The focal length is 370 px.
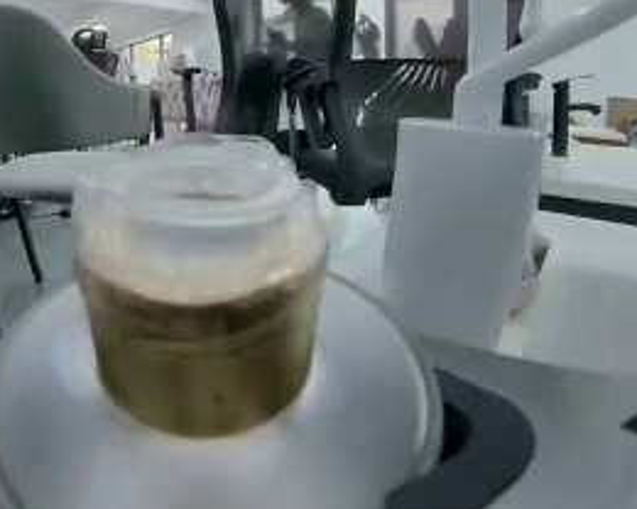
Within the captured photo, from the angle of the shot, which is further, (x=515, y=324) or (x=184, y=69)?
(x=184, y=69)

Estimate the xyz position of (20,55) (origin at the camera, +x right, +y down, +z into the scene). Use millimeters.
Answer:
(-459, -300, 398)

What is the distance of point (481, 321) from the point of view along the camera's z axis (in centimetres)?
14.3

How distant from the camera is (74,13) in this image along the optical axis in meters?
4.134

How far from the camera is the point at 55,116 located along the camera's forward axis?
496mm

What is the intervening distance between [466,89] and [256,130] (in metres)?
1.187

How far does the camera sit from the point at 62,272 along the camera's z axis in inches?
45.13

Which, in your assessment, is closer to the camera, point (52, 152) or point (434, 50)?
point (52, 152)

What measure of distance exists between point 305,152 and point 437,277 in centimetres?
93.9

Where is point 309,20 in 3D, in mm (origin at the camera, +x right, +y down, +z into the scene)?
(9, -750, 1069)

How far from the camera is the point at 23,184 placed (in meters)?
0.550

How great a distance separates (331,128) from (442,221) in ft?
2.069

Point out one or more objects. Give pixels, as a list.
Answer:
- clear cap [199,172]

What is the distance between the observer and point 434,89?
2.380 feet

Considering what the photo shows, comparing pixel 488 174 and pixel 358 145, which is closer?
pixel 488 174

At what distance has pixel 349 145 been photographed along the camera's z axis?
700 millimetres

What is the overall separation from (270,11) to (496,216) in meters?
1.154

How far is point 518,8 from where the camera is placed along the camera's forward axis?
0.656m
